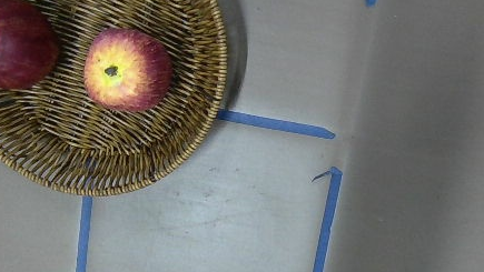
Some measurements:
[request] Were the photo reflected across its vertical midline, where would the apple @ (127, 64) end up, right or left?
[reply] right
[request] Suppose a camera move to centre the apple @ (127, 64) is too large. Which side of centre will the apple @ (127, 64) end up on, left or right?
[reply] right
